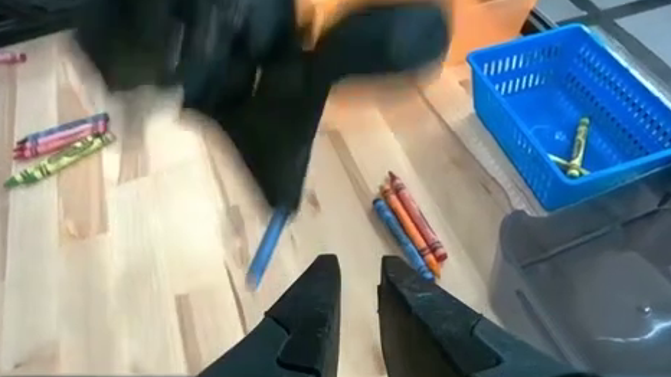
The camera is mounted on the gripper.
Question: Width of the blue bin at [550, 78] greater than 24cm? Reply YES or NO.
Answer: NO

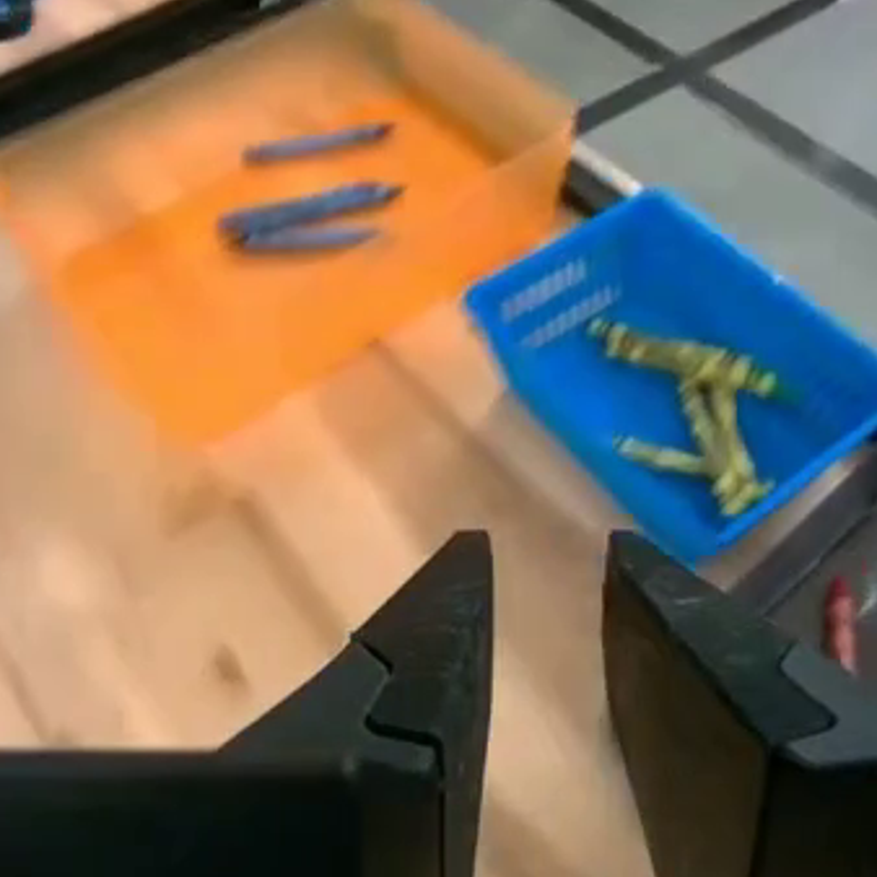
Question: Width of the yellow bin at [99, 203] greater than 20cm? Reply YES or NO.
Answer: YES

